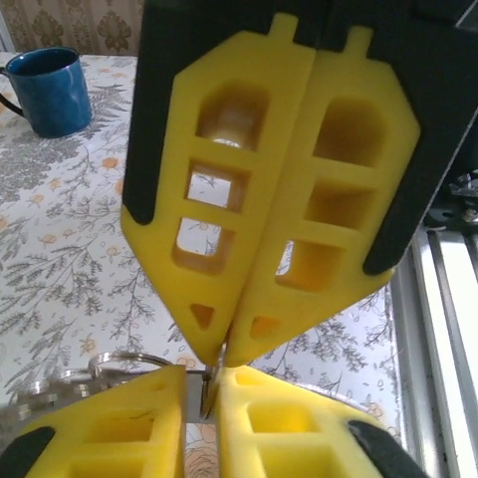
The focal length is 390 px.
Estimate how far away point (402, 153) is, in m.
0.062
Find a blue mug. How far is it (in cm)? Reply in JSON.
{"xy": [46, 77], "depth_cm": 44.0}
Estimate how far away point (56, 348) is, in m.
0.292
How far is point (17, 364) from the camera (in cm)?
28.5
